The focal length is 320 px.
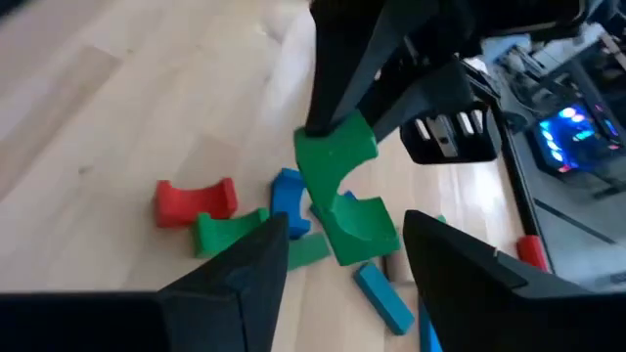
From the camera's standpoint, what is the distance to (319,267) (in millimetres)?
311

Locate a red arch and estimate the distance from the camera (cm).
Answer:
(196,199), 27.0 cm

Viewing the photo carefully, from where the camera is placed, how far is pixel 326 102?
130mm

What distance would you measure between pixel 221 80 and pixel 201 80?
2.4 cm

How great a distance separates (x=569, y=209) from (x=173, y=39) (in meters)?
3.31

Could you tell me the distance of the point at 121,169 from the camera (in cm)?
26.3

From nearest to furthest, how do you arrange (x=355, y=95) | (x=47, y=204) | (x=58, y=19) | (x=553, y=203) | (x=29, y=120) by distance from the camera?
(x=355, y=95)
(x=47, y=204)
(x=29, y=120)
(x=58, y=19)
(x=553, y=203)

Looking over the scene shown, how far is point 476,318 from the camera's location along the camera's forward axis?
66mm

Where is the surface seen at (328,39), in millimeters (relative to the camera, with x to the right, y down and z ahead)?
(8, -65, 151)

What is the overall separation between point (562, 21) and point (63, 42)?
38.0 cm

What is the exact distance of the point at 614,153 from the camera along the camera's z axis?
265.4 cm

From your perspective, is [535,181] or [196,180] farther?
[535,181]

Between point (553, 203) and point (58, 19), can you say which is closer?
point (58, 19)

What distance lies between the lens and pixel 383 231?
0.472ft

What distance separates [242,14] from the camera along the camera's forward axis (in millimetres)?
447

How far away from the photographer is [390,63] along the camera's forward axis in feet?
0.58

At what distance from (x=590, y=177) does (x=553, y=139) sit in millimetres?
477

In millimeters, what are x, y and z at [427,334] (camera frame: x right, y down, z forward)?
(119, 162, 321)
